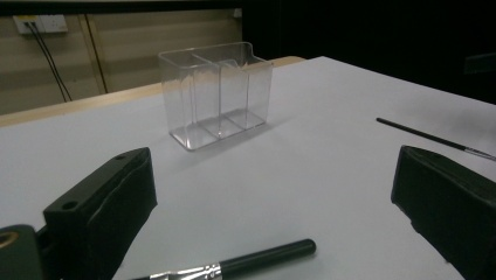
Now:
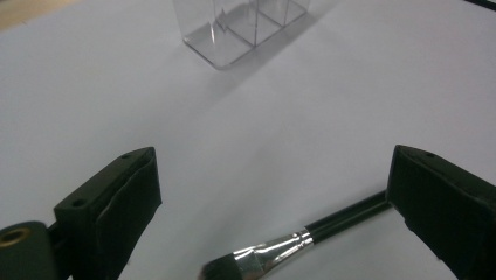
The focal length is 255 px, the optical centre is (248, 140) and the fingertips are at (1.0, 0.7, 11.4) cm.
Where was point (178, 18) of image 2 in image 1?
[167, 117]
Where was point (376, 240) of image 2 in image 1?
out of view
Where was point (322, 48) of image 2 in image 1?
[271, 144]
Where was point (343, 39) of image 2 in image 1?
[289, 140]
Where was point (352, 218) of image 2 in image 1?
[262, 259]
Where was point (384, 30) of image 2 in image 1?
[322, 138]
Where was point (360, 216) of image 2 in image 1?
[273, 259]
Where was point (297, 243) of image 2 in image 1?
[207, 275]
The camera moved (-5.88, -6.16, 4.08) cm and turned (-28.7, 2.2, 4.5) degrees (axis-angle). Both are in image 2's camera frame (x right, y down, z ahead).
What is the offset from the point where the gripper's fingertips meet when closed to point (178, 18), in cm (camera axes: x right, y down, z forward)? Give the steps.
In image 1: (167, 117)
Lens distortion: small
Without the rotation = (167, 117) rotated by (28.7, -2.2, -4.5) degrees = (131, -23)
Shift in x = 131 - 178 = -47 px
Pixels from centre = 131 - 248 = -117 px
Depth = (focal length * move right - pixels from centre * move ahead) / shift = (255 * (-5.88) - (-117) * 4.08) / (-47) = (-1499.4 - (-477.36)) / (-47) = -1022.04 / (-47) = 21.7 cm
Right of the camera = (x - centre x) * depth / focal length = (178 - 248) * 21.7 / 255 = -6.0 cm
Down from the camera = (y - centre y) * depth / focal length = (18 - 140) * 21.7 / 255 = -10.4 cm
Offset = (right, down, depth) - fingertips = (-6.0, -10.4, 21.7) - (1.0, 0.7, 11.4) = (-7.0, -11.1, 10.3) cm
Between the fingers? no
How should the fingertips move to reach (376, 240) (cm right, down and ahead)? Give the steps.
In image 1: out of view, so can't triangulate
Depth ~ 15.9 cm
Right of the camera ~ 8.0 cm
Down from the camera ~ 6.4 cm
Offset = (right, down, depth) - fingertips = (8.0, 6.4, 15.9) - (1.0, 0.7, 11.4) = (7.0, 5.7, 4.5) cm
Between the fingers? no
